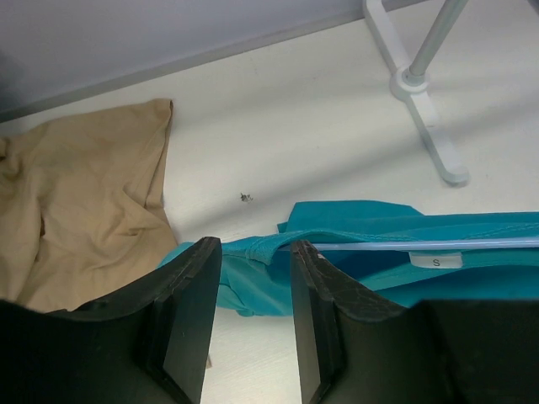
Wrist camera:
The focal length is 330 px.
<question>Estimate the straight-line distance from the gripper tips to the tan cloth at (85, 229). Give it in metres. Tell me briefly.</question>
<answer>Approximately 0.422 metres.</answer>
